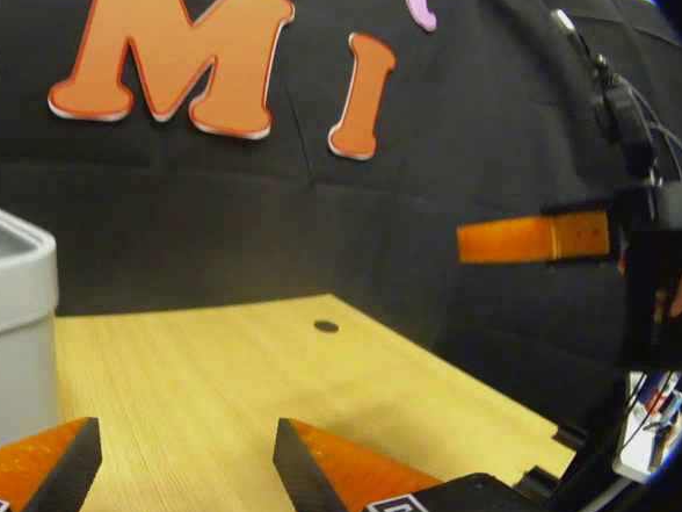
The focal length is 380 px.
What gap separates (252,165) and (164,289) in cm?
30.2

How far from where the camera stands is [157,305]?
0.62 m

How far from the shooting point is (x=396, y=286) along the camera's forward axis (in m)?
1.10

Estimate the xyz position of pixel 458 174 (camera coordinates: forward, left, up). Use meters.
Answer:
(1.086, -0.380, 0.264)

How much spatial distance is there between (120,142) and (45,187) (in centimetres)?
13.4

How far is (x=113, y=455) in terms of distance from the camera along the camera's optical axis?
0.30m

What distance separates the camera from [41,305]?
0.17 meters

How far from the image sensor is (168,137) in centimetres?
48.6

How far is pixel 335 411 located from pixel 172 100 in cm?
57.2

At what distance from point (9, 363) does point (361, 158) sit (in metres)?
0.76

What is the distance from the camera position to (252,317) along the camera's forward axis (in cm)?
73.8

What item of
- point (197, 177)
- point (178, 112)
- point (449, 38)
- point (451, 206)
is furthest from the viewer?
point (451, 206)

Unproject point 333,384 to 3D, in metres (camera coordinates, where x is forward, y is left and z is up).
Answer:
(0.584, -0.002, -0.235)

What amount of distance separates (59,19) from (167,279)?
52.7 centimetres

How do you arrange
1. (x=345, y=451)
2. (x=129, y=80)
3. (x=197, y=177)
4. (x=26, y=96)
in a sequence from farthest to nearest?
(x=197, y=177)
(x=129, y=80)
(x=26, y=96)
(x=345, y=451)

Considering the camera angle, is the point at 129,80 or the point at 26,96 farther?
the point at 129,80

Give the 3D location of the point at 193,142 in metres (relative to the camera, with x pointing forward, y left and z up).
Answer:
(0.517, 0.217, 0.202)

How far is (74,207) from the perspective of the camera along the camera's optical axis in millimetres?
432

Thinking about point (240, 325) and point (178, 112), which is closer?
point (178, 112)

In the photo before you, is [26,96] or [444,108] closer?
[26,96]

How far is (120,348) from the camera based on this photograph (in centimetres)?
49.7

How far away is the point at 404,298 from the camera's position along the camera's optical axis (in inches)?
45.53

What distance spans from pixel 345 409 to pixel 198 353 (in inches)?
10.27
